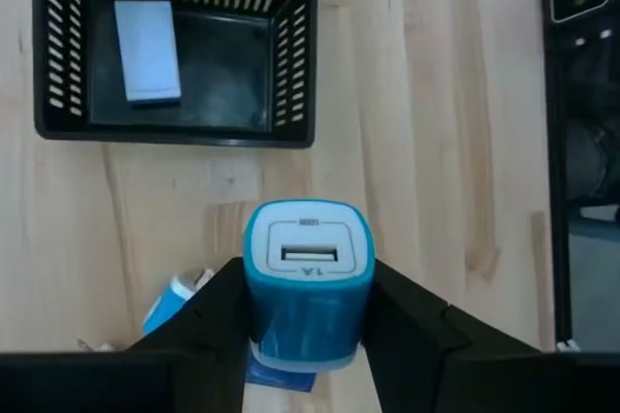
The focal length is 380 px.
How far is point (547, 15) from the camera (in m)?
0.329
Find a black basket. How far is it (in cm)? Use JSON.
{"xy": [172, 61], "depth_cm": 24.7}
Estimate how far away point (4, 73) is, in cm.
24.0
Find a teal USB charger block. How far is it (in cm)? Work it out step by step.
Pixel: (308, 281)
Endpoints: (250, 295), (368, 295)
Apparent span = 368 - 250 = 118 px
Physical span ~ 2.6 cm
Distance from the camera = focal length * physical span / apparent span = 380 * 2.6 / 118 = 8.4 cm
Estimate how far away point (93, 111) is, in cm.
25.1
